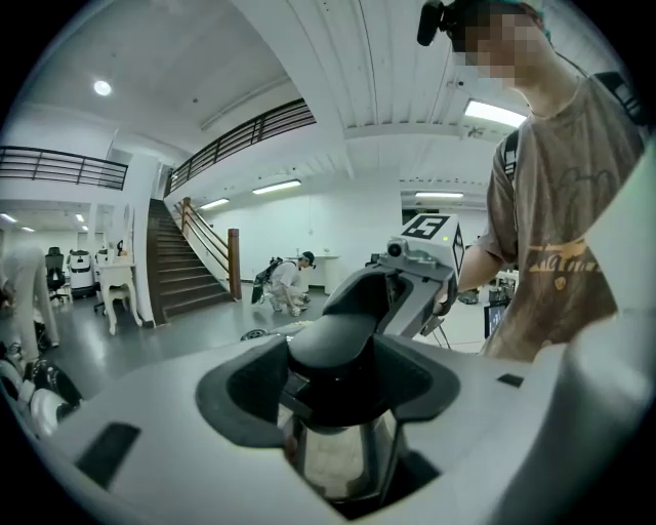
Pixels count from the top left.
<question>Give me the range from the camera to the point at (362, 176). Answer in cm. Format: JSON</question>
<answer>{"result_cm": 306.7}</answer>
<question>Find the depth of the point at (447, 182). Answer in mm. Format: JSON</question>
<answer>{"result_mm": 3095}</answer>
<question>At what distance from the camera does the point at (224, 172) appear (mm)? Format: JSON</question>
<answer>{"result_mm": 2753}</answer>
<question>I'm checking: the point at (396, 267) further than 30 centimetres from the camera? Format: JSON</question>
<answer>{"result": false}</answer>
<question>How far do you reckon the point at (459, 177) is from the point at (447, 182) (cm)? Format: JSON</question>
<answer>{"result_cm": 35.2}</answer>
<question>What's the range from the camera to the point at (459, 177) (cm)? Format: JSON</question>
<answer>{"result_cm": 276.5}</answer>
